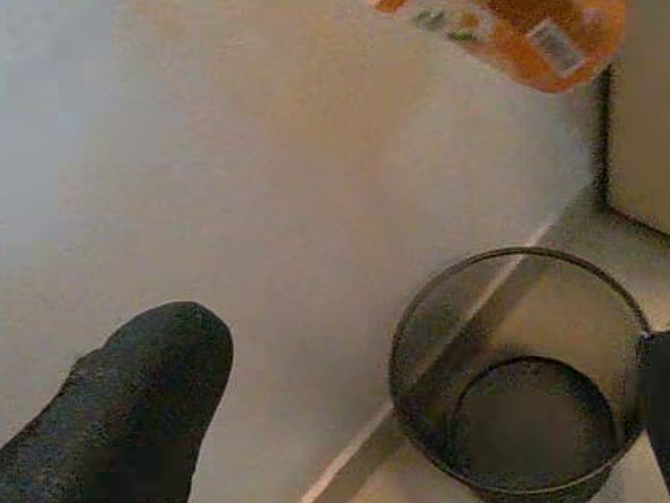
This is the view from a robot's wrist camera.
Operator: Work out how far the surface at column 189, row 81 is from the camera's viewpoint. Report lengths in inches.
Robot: I'd say 15.2 inches.
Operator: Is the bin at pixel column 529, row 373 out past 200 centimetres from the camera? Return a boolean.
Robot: False
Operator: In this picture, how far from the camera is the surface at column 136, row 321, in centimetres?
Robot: I'd estimate 9.2 centimetres.
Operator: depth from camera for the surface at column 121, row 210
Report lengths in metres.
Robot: Maybe 0.400 metres.
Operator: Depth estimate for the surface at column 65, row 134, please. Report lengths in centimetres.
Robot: I'd say 35.5 centimetres.
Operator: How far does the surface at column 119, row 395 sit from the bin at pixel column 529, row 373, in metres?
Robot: Straight line: 0.853 metres.
